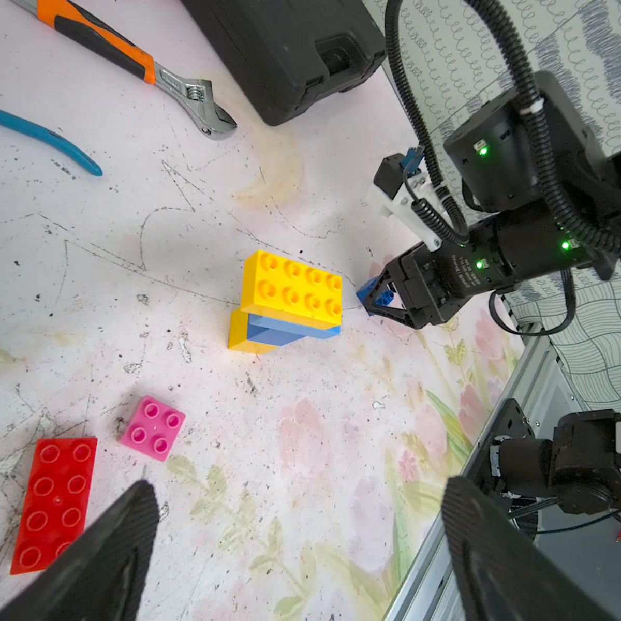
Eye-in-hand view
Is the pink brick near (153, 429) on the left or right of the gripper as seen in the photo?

left

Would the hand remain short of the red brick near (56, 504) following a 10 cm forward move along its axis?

no

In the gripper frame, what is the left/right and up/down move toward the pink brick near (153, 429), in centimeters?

left 10.0 cm, down 9.2 cm

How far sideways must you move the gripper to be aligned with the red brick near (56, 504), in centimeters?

left 14.0 cm

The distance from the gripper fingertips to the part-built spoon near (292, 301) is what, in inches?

4.9 in

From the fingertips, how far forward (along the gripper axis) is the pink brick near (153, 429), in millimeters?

113 mm

